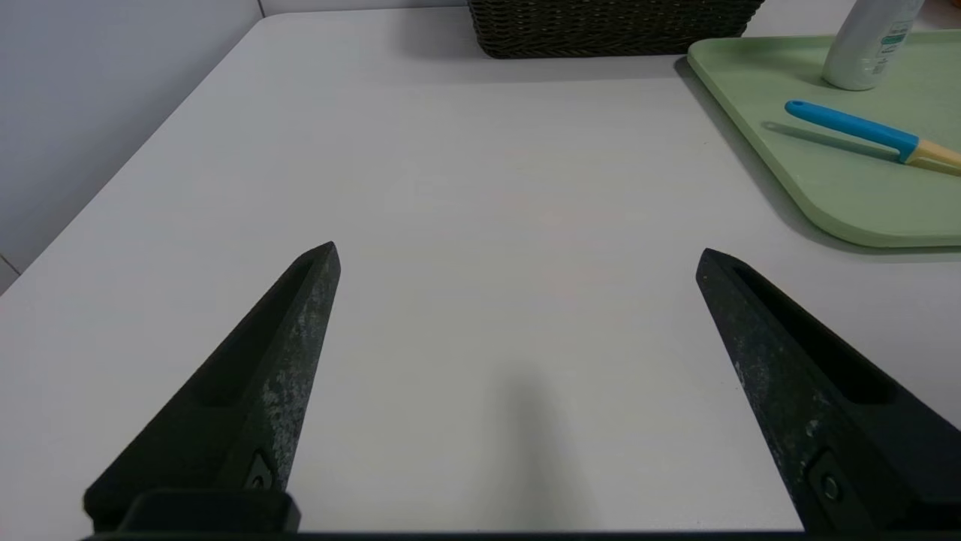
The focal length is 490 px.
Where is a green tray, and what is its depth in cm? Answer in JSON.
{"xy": [886, 204], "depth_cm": 27.0}
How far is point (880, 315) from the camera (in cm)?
21.7
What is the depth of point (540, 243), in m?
0.261
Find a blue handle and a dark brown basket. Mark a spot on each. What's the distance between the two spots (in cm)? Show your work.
Blue handle: at (819, 115), depth: about 30.9 cm
Dark brown basket: at (528, 28), depth: about 41.1 cm
Difference across the image: about 20.7 cm
Depth difference = 41.1 - 30.9 = 10.2 cm
Straight-line distance = sqrt(difference across the image^2 + depth difference^2) = sqrt(20.7^2 + 10.2^2) = 23.1 cm
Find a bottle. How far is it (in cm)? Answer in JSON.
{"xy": [875, 27], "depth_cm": 34.0}
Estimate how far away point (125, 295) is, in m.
0.245
